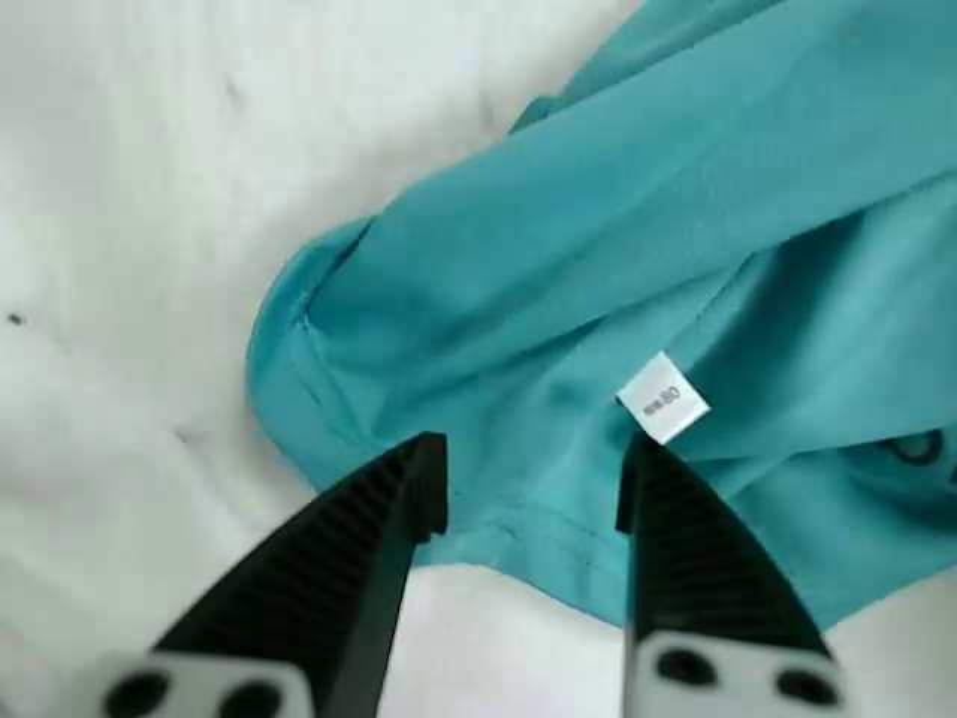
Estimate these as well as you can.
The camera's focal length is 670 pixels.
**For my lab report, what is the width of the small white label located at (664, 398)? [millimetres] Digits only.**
15

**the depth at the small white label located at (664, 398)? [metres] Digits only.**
0.166

